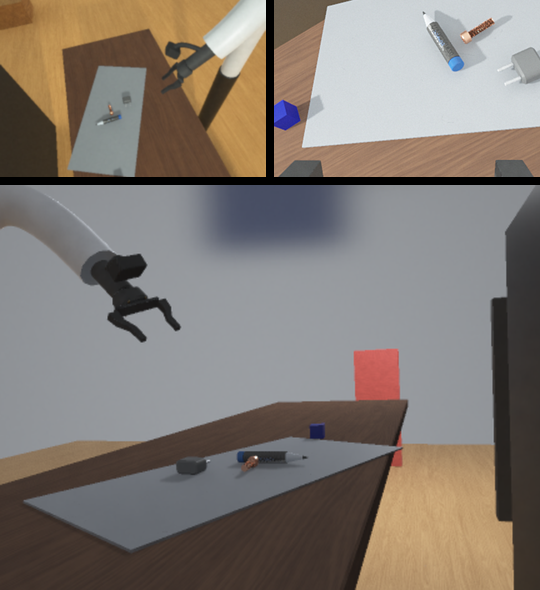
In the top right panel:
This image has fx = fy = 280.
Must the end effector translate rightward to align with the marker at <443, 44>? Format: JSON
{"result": true}
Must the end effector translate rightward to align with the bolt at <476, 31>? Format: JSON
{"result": true}
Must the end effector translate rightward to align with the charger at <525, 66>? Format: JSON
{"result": true}
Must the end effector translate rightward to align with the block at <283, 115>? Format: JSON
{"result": false}
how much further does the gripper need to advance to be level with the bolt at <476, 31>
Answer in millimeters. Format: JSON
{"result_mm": 269}
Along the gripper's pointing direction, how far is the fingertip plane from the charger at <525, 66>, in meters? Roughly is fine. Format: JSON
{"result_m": 0.21}
